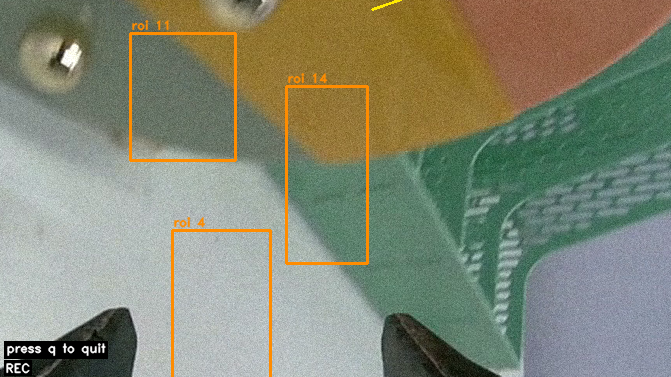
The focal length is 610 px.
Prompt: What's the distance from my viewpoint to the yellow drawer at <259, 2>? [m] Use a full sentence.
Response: The scene depth at the yellow drawer at <259, 2> is 0.152 meters.

